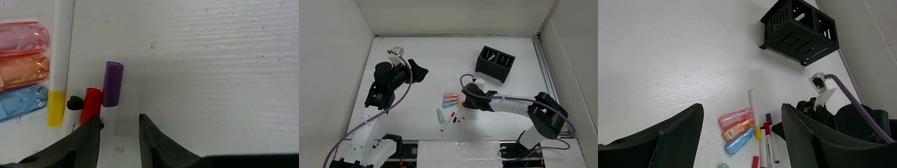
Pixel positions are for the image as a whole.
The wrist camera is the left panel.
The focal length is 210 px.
Prompt: Checking alignment with the red-capped marker near (91, 102): does the arm go left or right?
Response: Relative to the gripper, the red-capped marker near (91, 102) is on the left.

Prompt: Camera-to-red-capped marker near (91, 102) range?
Response: The red-capped marker near (91, 102) is at a depth of 15.5cm.

Prompt: Where is the purple-capped marker near (112, 84) left-right relative to the gripper fingers, and how far?
Response: Measured left/right from the fingertips, the purple-capped marker near (112, 84) sits 0.5cm to the left.

